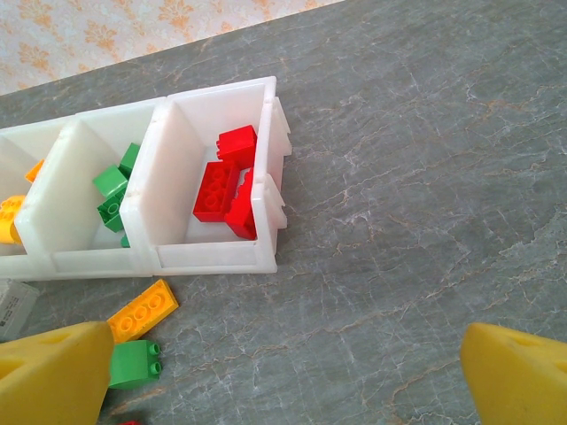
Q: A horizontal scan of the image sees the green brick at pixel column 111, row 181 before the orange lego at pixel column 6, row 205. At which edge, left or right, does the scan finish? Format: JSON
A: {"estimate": "left"}
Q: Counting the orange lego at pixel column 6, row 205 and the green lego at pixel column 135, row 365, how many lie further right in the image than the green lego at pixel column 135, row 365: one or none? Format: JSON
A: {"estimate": "none"}
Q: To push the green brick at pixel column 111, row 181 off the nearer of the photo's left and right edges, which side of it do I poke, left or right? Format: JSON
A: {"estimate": "right"}
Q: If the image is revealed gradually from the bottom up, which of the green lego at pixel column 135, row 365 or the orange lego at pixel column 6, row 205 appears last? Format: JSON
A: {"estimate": "the orange lego"}
